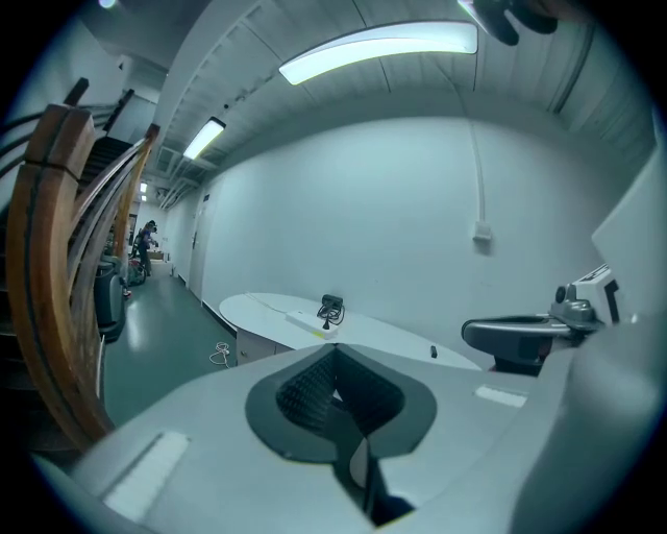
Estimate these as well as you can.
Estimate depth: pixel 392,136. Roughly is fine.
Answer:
0.87m
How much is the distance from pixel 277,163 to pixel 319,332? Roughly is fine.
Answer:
1.65m
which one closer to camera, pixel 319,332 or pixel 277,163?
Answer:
pixel 319,332
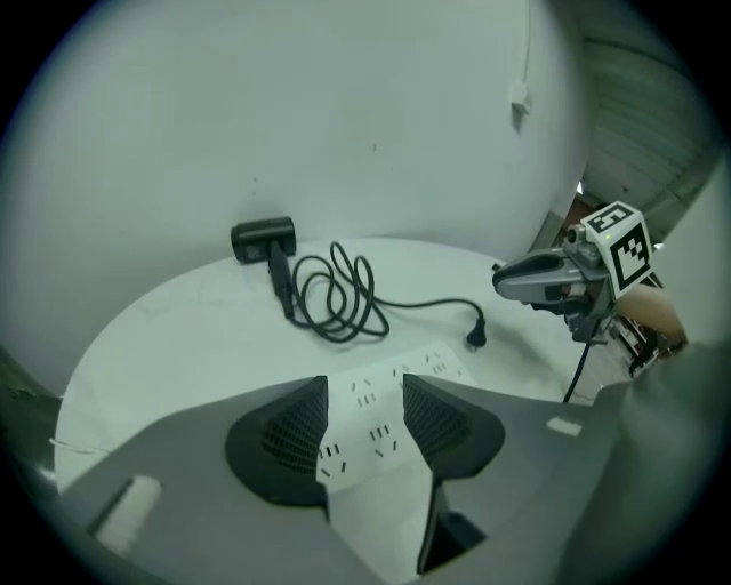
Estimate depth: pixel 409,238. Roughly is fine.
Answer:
0.51m
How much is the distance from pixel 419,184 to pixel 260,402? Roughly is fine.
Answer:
0.52m
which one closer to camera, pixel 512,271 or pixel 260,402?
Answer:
pixel 260,402
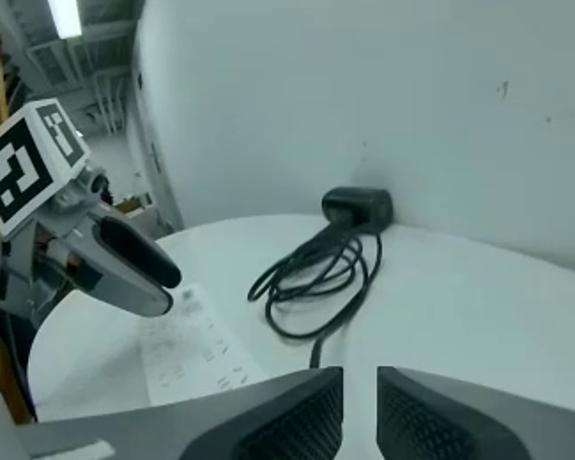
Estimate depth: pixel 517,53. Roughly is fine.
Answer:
0.20m
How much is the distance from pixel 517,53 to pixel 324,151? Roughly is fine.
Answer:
0.40m
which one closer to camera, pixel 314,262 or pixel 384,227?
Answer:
pixel 314,262
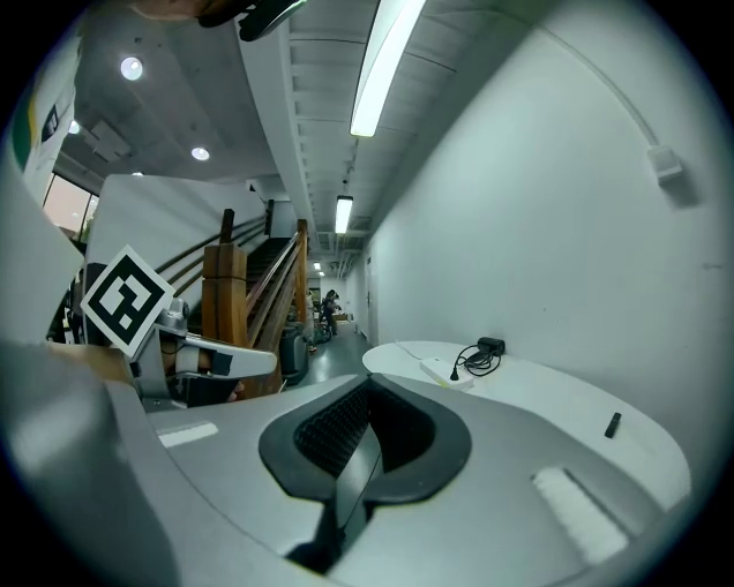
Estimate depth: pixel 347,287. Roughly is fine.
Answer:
5.03m
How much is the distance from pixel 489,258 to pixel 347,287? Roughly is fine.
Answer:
4.44m
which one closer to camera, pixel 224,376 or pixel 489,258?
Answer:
pixel 224,376
